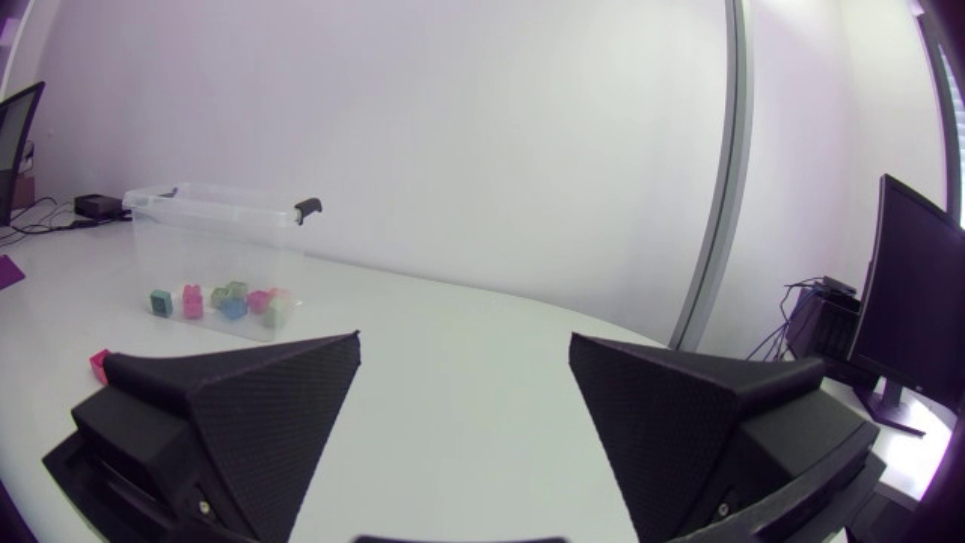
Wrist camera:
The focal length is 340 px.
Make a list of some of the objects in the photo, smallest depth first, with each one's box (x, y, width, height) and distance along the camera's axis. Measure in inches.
1. clear plastic bin: [124, 184, 197, 157], 13.8 in
2. pink block: [182, 297, 22, 23], 14.1 in
3. blue block: [220, 299, 27, 22], 14.7 in
4. pink block: [247, 291, 27, 23], 14.9 in
5. light green block: [261, 299, 27, 30], 15.4 in

